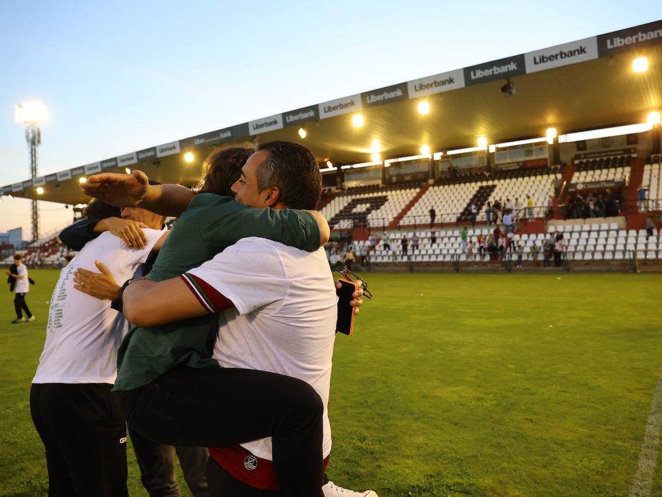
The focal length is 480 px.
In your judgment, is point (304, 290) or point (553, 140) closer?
point (304, 290)

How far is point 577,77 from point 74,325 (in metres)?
21.8

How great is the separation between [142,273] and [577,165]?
3290 centimetres

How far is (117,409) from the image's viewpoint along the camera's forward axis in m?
2.03

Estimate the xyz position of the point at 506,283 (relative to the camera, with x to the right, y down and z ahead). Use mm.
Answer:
(5784, 1154, 15769)

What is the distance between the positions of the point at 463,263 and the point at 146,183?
21.9 metres

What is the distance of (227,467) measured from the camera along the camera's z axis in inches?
55.3

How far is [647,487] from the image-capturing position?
2837 millimetres

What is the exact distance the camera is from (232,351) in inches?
54.9

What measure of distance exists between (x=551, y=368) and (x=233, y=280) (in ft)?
17.2

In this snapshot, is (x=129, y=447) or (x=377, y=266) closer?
(x=129, y=447)

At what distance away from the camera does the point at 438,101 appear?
72.5ft

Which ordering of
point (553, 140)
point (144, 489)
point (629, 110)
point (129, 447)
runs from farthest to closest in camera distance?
1. point (553, 140)
2. point (629, 110)
3. point (129, 447)
4. point (144, 489)

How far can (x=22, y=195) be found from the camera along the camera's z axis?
43.5 m

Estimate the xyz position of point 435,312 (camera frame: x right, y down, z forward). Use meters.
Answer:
(2.20, 1.35, 10.08)

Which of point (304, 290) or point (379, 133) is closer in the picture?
point (304, 290)

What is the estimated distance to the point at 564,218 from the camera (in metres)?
24.2

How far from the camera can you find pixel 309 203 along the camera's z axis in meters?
1.55

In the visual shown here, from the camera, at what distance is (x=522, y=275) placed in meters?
18.9

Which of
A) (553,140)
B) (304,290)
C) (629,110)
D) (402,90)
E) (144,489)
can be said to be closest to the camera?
(304,290)

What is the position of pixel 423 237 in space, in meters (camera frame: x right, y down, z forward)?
(5.26, -0.63, 27.05)

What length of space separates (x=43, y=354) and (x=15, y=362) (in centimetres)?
544

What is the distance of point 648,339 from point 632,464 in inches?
176
